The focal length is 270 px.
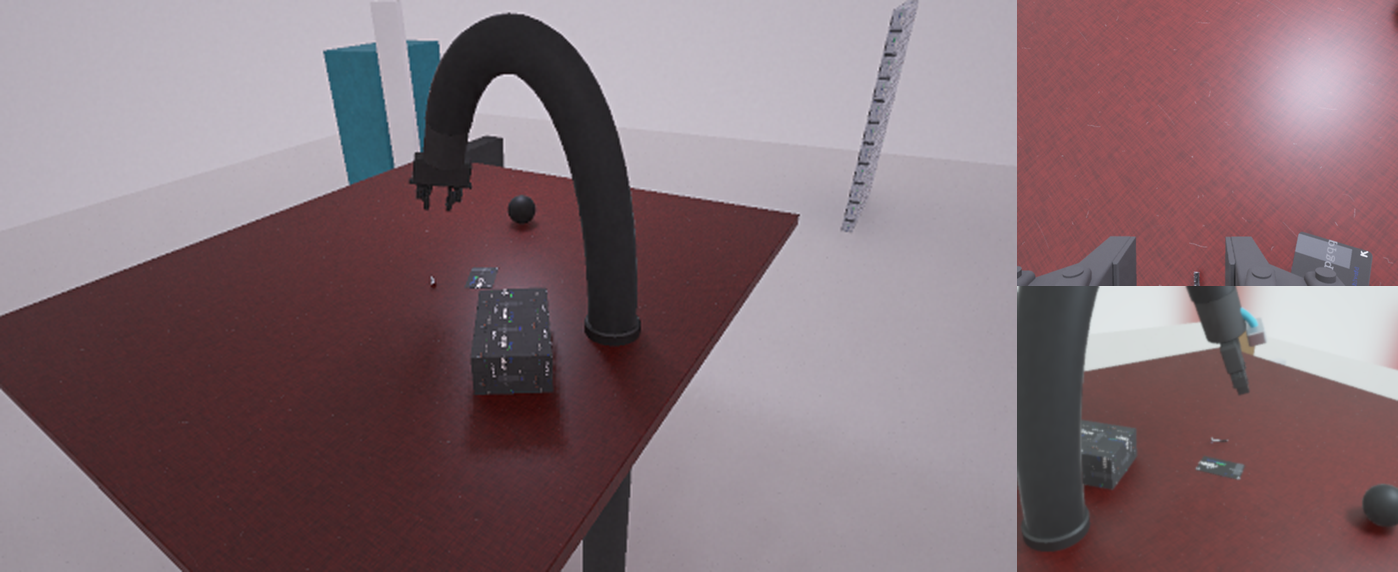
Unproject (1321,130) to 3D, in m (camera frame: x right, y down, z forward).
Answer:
(0.103, -0.011, 0.244)

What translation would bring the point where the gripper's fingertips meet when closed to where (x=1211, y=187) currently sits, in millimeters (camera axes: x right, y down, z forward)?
(13, -3, 152)

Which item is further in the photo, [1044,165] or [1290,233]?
[1044,165]

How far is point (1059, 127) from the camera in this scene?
30.3 centimetres

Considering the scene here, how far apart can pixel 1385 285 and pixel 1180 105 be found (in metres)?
0.227

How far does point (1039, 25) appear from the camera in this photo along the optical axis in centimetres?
36.6

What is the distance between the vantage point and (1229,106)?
0.270 meters

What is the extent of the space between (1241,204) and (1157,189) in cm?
8.0

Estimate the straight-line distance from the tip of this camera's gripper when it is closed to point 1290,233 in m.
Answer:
0.151

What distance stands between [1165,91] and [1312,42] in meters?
0.159

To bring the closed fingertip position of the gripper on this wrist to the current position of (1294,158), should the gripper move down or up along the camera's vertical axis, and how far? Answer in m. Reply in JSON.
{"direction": "up", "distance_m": 0.029}

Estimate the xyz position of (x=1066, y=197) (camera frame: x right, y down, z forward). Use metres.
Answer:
(-0.141, 0.055, 0.273)

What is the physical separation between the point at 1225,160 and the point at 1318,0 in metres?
0.198

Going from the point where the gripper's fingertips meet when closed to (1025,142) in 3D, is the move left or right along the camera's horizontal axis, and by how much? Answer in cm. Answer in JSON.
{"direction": "left", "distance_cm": 19.5}

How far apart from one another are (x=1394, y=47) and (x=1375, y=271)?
0.199 metres

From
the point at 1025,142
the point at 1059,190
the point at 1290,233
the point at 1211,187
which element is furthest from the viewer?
the point at 1025,142

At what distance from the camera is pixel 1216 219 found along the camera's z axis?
23.7 cm

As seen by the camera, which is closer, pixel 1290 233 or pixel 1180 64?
pixel 1290 233

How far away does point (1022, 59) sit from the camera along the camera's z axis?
352mm

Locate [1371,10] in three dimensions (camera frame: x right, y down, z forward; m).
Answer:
(0.164, -0.132, 0.273)

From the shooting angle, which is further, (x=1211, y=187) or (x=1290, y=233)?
(x=1211, y=187)

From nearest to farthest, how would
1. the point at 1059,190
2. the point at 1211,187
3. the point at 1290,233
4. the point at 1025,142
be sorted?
the point at 1290,233 < the point at 1211,187 < the point at 1059,190 < the point at 1025,142

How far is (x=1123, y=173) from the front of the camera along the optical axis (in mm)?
269

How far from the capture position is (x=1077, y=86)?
318 mm

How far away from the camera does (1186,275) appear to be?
227 mm

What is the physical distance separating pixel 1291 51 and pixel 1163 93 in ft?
0.455

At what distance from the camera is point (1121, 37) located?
329 millimetres
